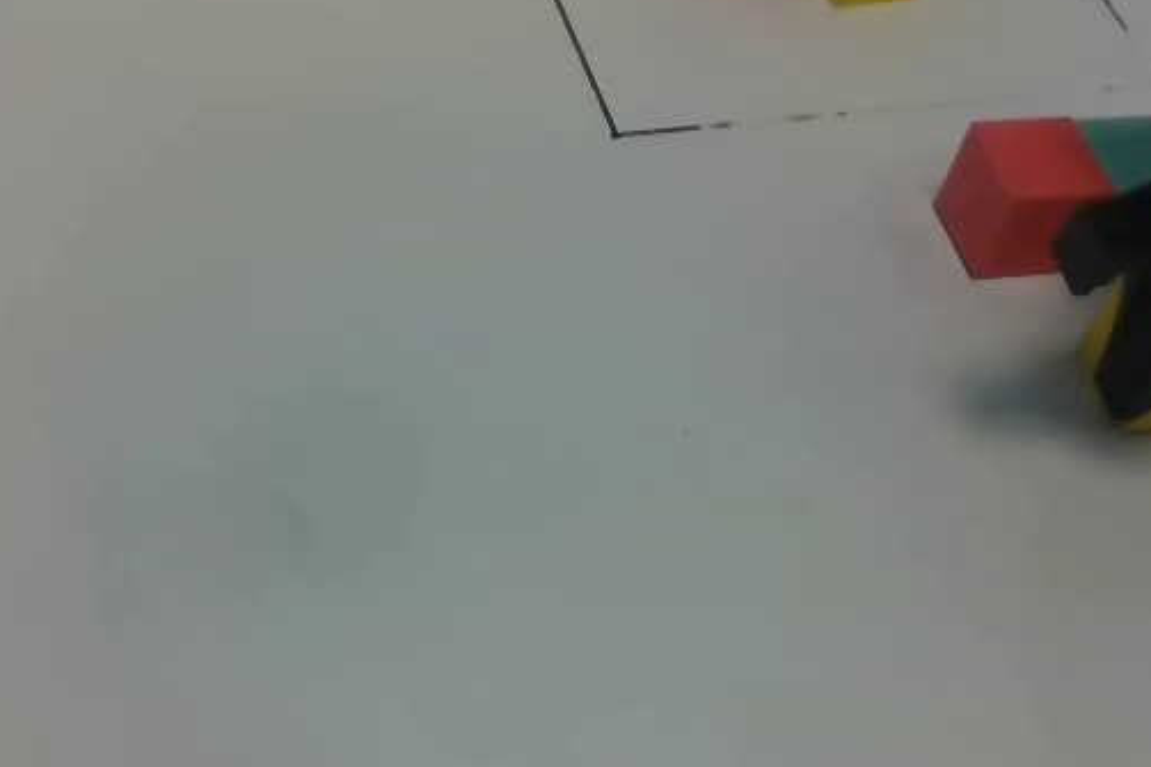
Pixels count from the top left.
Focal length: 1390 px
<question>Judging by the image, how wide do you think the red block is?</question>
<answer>5.9 cm</answer>
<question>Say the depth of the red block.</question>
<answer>45.9 cm</answer>
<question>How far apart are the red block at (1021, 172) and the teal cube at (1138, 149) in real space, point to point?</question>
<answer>4.4 cm</answer>
